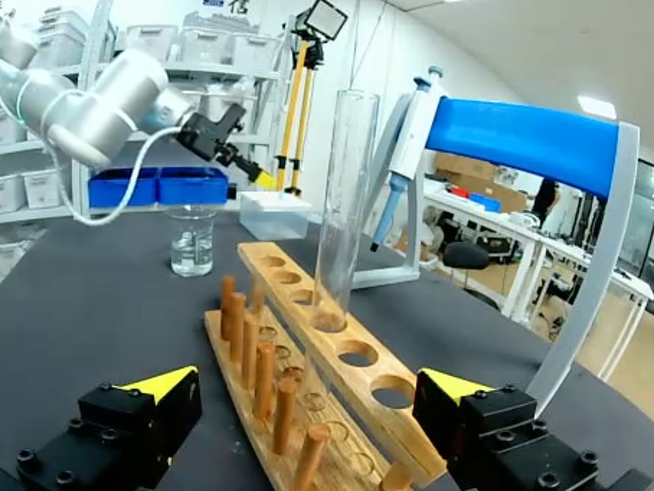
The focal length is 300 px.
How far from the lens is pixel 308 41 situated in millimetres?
1499

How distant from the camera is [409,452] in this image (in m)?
0.091

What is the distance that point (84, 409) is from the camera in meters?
0.054

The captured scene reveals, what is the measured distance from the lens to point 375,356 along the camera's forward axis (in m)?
0.149

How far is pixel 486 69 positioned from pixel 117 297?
4641mm

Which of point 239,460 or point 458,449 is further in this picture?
point 239,460

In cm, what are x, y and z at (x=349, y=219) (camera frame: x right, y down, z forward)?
(1.1, -1.3, 15.1)

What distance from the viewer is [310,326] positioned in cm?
16.5

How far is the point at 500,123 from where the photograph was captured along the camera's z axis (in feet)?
0.807

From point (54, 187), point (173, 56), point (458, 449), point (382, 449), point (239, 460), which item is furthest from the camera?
point (173, 56)

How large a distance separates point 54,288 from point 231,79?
1894mm

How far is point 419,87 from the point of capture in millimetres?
296

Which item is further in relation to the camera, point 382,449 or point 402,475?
point 382,449

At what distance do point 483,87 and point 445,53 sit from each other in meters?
0.881

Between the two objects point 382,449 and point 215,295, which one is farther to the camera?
point 215,295

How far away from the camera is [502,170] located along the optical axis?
404.1 centimetres

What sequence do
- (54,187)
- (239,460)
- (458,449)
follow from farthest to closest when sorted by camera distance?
(54,187) → (239,460) → (458,449)

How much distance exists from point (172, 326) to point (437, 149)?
0.342 meters

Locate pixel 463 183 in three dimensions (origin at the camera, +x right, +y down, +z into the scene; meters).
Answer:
(1.502, -0.698, 3.075)

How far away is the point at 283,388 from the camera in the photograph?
0.428ft

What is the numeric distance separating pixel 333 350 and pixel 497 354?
0.258 m

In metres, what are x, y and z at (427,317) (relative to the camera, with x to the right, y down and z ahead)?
(0.128, 0.089, 0.364)

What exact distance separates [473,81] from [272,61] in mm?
2958
